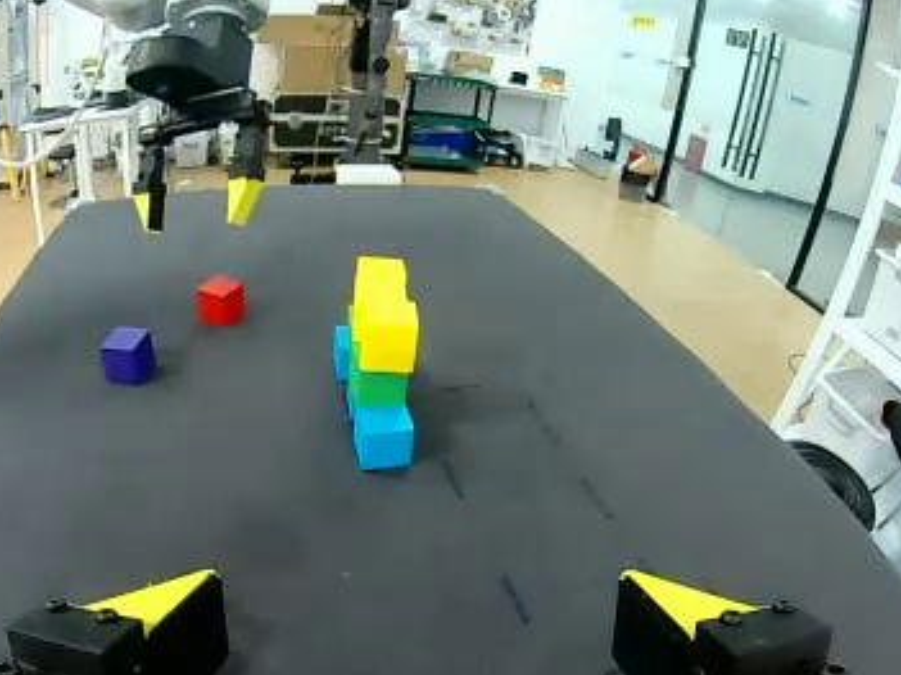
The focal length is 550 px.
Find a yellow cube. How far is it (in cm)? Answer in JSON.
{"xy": [386, 324], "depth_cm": 28.9}
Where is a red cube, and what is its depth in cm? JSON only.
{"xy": [222, 299], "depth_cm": 41.4}
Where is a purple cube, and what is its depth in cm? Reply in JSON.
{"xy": [129, 350], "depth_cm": 33.7}
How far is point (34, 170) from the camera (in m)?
1.702
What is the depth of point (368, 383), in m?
0.311
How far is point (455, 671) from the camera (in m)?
0.222
